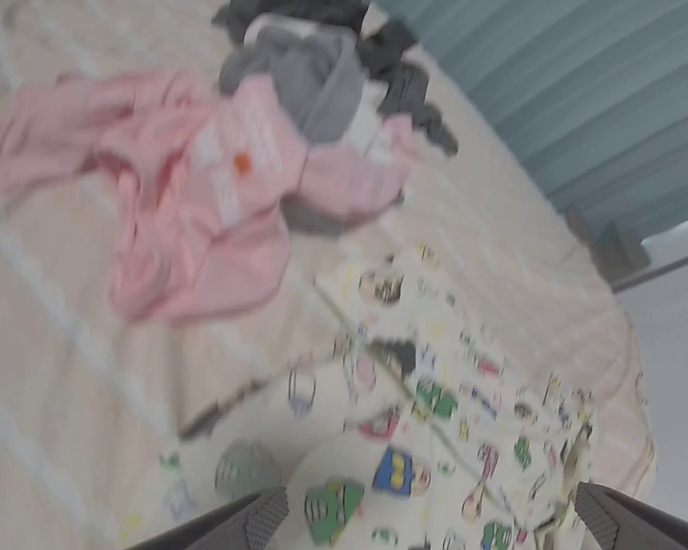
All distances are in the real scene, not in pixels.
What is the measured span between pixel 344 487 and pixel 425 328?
19.2 cm

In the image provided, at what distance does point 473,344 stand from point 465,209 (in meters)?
0.28

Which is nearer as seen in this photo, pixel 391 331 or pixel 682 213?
pixel 391 331

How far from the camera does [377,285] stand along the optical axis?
302 mm

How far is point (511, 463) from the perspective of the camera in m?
0.28

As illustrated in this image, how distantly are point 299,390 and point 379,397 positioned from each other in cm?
7.1

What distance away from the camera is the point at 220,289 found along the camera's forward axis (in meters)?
0.22

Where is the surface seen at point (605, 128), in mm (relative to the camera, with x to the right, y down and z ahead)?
(1037, -698, 964)

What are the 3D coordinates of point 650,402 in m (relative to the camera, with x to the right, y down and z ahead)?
(0.927, 0.360, 0.574)

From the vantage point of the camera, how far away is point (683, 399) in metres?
0.48

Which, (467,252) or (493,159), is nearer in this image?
(467,252)

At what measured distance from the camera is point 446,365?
313 mm

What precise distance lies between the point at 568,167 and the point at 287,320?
1486 mm

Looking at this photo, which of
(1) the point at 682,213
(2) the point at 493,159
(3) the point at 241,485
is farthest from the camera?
(1) the point at 682,213

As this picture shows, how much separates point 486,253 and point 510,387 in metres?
0.23

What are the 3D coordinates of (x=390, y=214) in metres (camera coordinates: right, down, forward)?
(0.057, -0.078, 0.393)

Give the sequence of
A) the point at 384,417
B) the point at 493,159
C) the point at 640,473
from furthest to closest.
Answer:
1. the point at 493,159
2. the point at 640,473
3. the point at 384,417

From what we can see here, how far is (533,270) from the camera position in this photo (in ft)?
1.88

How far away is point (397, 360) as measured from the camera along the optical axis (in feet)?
0.87

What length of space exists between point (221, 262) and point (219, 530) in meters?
0.19

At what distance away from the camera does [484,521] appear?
0.745 ft

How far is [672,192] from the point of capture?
930 mm

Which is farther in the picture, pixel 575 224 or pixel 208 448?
pixel 575 224
